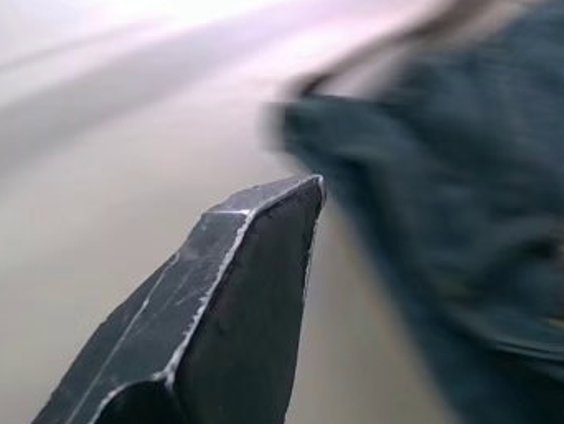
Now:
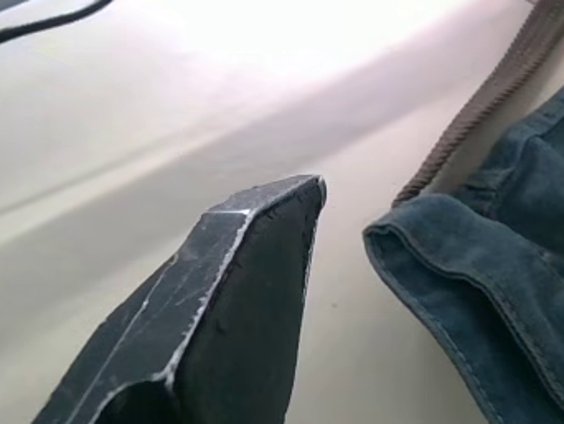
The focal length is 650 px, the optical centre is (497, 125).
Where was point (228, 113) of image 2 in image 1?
[133, 38]
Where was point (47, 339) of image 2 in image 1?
out of view
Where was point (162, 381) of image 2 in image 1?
on the gripper
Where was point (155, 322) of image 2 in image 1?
on the gripper
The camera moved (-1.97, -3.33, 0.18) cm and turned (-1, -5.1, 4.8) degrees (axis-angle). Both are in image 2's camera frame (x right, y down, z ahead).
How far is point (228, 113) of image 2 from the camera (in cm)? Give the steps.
Same point in image 1: (133, 38)
Lens distortion: too large to triangulate
Depth by eye ≈ 38.7 cm
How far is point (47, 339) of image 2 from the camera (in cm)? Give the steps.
Same point in image 1: out of view, so can't triangulate
Depth by eye ≈ 27.8 cm
